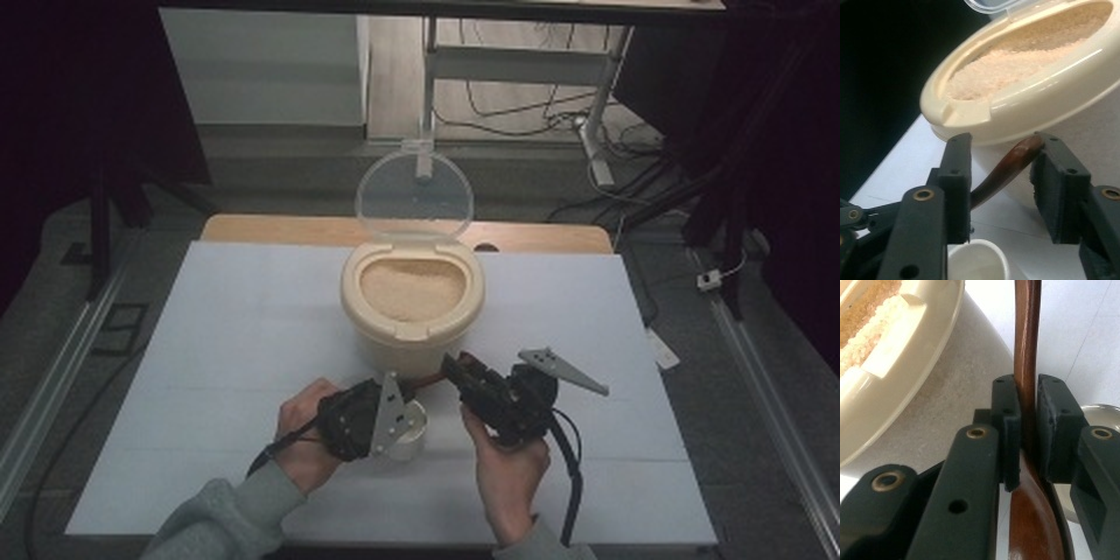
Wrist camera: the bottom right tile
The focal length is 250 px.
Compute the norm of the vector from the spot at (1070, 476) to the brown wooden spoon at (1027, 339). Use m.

0.05 m.

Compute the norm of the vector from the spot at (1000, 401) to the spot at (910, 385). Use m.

0.05 m.

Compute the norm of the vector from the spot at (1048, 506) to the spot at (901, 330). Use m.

0.10 m.

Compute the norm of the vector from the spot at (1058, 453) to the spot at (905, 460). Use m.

0.11 m.

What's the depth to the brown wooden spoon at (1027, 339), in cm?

9 cm.

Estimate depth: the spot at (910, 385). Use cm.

13 cm.

